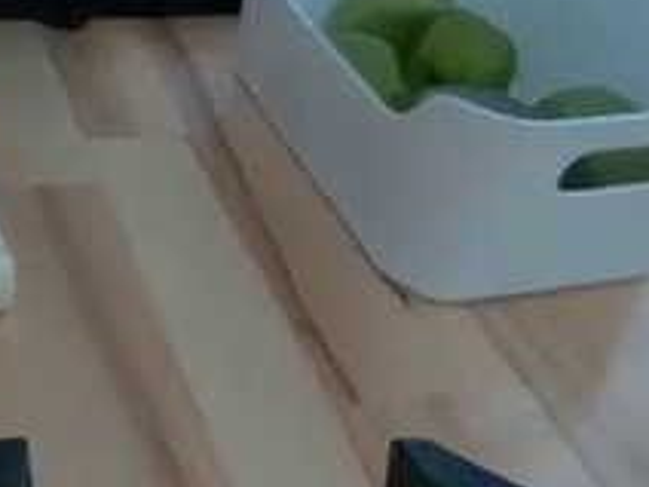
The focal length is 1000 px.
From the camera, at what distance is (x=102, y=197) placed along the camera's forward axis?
1.221 feet

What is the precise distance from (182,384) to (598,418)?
0.453 feet

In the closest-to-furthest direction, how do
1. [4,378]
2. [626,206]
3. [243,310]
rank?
[4,378] < [243,310] < [626,206]

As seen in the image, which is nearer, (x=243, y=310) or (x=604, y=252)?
(x=243, y=310)

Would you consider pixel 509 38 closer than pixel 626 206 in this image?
No

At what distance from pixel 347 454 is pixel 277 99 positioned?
17.7 centimetres

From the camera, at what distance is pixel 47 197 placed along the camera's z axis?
36.4cm

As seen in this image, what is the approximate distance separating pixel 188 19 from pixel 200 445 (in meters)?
0.270

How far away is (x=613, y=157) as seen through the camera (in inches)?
13.91

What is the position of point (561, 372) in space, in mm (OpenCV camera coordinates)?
(78, 45, 360)

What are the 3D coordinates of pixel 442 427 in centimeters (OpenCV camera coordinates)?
(3.5, 5.8, 32.3)

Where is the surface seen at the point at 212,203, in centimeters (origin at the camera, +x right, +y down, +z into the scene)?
(-4.4, -1.5, 38.5)

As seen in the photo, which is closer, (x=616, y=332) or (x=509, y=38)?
(x=616, y=332)

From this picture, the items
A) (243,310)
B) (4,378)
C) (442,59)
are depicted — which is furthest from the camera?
(442,59)

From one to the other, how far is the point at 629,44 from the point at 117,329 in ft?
0.790

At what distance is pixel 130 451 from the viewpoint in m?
0.283

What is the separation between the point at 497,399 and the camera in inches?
13.40

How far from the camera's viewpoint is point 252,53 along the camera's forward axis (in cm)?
44.6

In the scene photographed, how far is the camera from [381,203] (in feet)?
1.200

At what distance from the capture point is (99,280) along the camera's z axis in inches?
13.25

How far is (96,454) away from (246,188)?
0.494 ft

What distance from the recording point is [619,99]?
42.4 cm

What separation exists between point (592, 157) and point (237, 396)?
0.141 m
